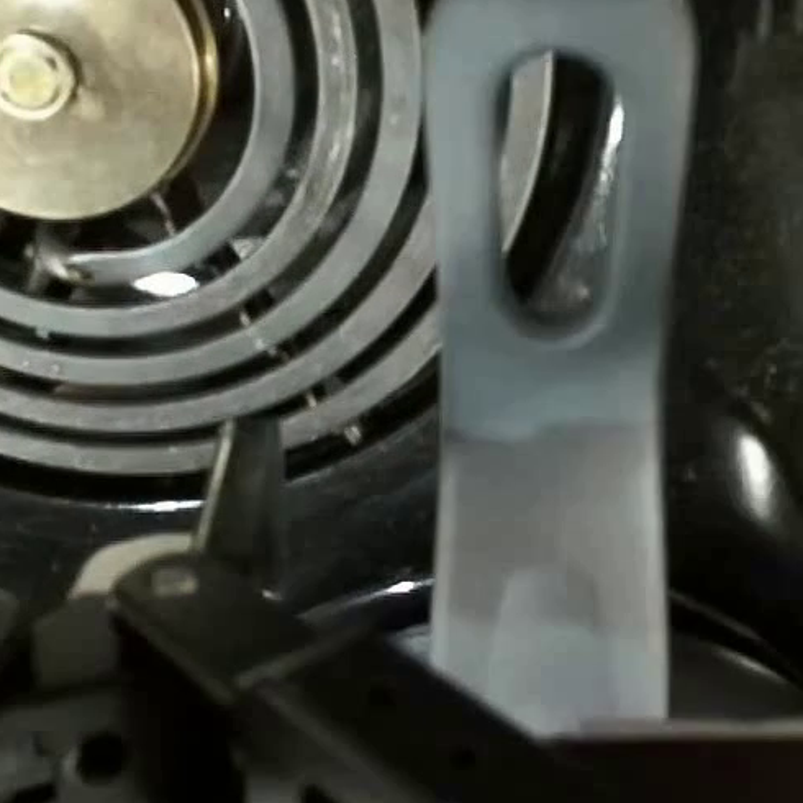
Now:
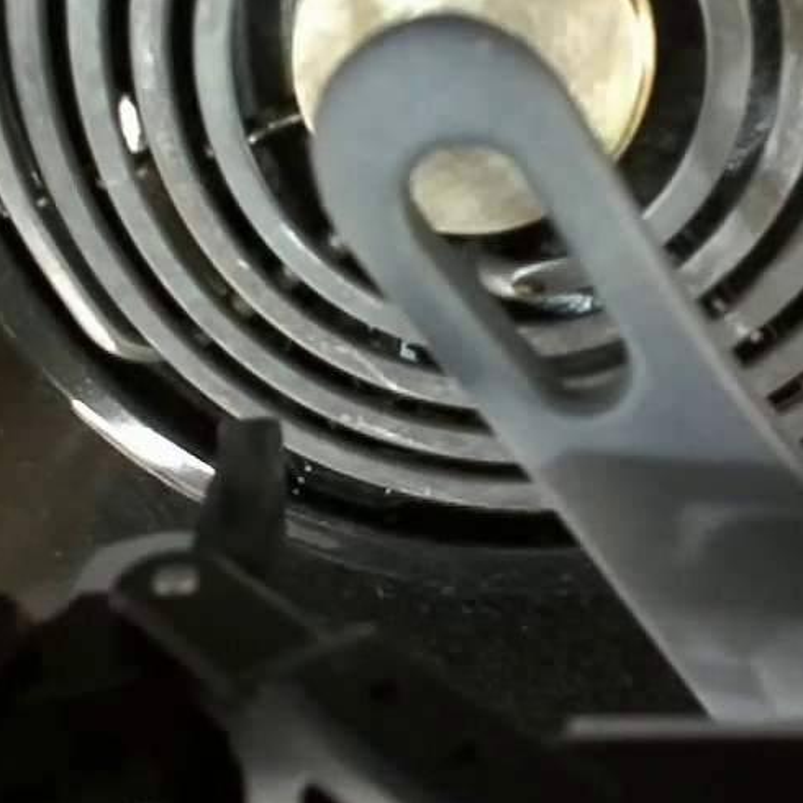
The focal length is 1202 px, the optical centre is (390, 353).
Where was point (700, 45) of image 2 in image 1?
[250, 97]
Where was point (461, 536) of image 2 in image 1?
[2, 480]
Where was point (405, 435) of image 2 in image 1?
out of view
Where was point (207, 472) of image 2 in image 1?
out of view
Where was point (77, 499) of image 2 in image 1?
out of view
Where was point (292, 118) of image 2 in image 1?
out of view
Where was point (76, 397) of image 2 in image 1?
out of view
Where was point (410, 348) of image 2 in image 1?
out of view
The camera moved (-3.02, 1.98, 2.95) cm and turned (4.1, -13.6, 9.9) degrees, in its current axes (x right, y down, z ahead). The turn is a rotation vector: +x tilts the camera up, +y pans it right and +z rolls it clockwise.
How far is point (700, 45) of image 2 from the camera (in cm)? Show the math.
In image 1: (250, 97)
Lens distortion: small
Without the rotation = (250, 97) rotated by (-4.1, 13.6, -9.9) degrees = (501, 189)
Parallax in x = 501 − 700 = -199 px
Pixels from centre = 501 − 390 = 111 px
Depth = (focal length × move right − pixels from centre × move ahead) ÷ parallax = (1202 × (-3.02) − 111 × 2.95) ÷ (-199) = (-3630.04 − 327.45) ÷ (-199) = -3957.49 ÷ (-199) = 19.9 cm
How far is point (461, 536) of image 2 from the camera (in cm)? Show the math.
In image 1: (2, 480)
Lens distortion: small
Without the rotation = (2, 480) rotated by (-4.1, 13.6, -9.9) degrees = (330, 599)
Parallax in x = 330 − 461 = -131 px
Pixels from centre = 330 − 390 = -60 px
Depth = (focal length × move right − pixels from centre × move ahead) ÷ parallax = (1202 × (-3.02) − (-60) × 2.95) ÷ (-131) = (-3630.04 − (-177)) ÷ (-131) = -3453.04 ÷ (-131) = 26.4 cm
